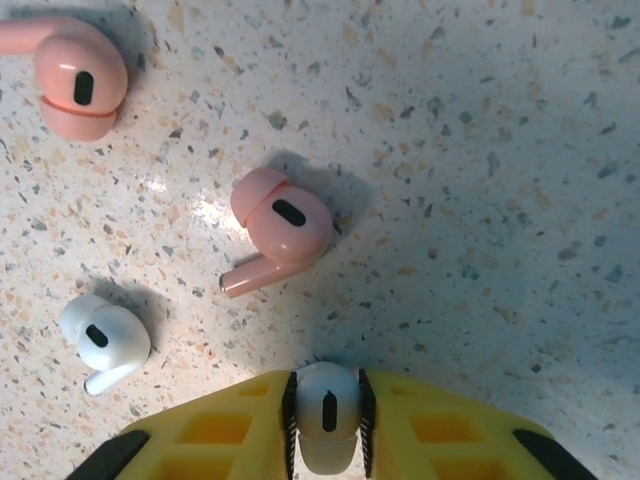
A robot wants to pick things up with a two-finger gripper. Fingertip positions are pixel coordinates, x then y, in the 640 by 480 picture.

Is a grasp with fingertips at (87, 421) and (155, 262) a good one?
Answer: Yes

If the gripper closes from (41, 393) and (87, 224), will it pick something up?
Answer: No

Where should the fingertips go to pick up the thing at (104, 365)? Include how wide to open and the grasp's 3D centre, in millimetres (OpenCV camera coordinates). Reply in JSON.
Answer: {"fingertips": [[33, 285], [185, 385]], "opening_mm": 48, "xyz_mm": [-56, 24, 103]}

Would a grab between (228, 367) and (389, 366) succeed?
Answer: No

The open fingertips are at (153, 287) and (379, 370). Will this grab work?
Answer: No

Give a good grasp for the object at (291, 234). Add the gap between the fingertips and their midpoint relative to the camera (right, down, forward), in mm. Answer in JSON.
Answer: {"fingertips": [[159, 150], [403, 298]], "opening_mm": 60, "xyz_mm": [-8, -4, 82]}

